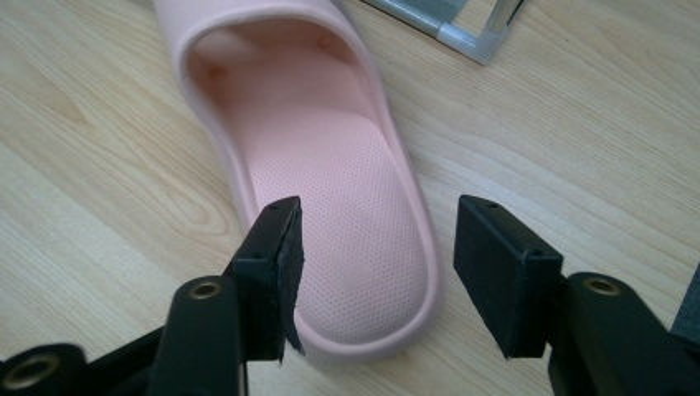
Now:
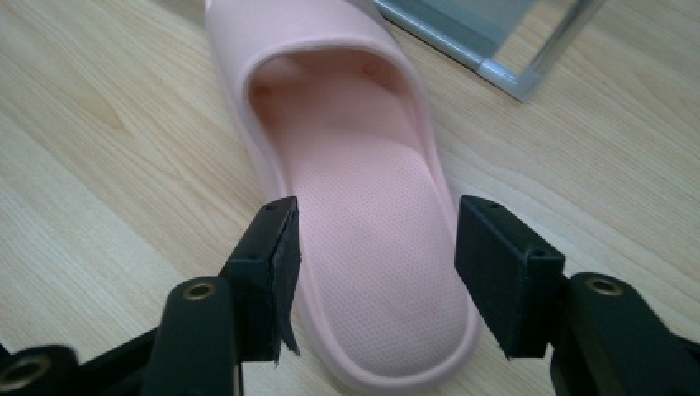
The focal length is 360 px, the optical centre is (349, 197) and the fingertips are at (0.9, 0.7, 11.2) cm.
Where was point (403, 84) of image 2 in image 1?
[350, 54]
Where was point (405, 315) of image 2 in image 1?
[368, 279]
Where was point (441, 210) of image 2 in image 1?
[398, 177]
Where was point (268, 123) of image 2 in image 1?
[221, 102]
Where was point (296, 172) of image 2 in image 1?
[251, 149]
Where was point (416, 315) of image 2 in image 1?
[380, 277]
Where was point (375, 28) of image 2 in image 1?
out of view
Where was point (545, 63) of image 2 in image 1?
[499, 22]
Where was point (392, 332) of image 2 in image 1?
[355, 297]
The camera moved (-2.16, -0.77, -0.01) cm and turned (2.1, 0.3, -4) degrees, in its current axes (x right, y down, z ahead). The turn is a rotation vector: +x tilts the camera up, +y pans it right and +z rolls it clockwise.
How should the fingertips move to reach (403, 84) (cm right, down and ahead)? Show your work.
In image 1: (350, 54)
Lens distortion: small
Without the rotation = (350, 54) rotated by (-2.1, -0.3, 4) degrees = (357, 69)
Parallax in x = 357 − 403 = -46 px
Pixels from centre = 357 − 349 = 8 px
Depth = (focal length × move right − pixels from centre × move ahead) / parallax = (360 × (-2.16) − 8 × (-0.01)) / (-46) = (-777.6 − (-0.08)) / (-46) = -777.52 / (-46) = 16.9 cm
Right of the camera = (x − centre x) × depth / focal length = (403 − 349) × 16.9 / 360 = 2.5 cm
Down from the camera = (y − centre y) × depth / focal length = (84 − 197) × 16.9 / 360 = -5.3 cm
Offset = (right, down, depth) − fingertips = (2.5, -5.3, 16.9) − (0.9, 0.7, 11.2) = (1.6, -6.0, 5.7) cm
Between the fingers? no
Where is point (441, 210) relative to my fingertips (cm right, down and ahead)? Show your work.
In image 1: (398, 177)
Lens distortion: small
Without the rotation = (398, 177) rotated by (-2.1, -0.3, 4) degrees = (397, 194)
Parallax in x = 397 − 441 = -44 px
Pixels from centre = 397 − 349 = 48 px
Depth = (focal length × move right − pixels from centre × move ahead) / parallax = (360 × (-2.16) − 48 × (-0.01)) / (-44) = (-777.6 − (-0.48)) / (-44) = -777.12 / (-44) = 17.7 cm
Right of the camera = (x − centre x) × depth / focal length = (441 − 349) × 17.7 / 360 = 4.5 cm
Down from the camera = (y − centre y) × depth / focal length = (210 − 197) × 17.7 / 360 = 0.6 cm
Offset = (right, down, depth) − fingertips = (4.5, 0.6, 17.7) − (0.9, 0.7, 11.2) = (3.6, -0.1, 6.5) cm
Between the fingers? no
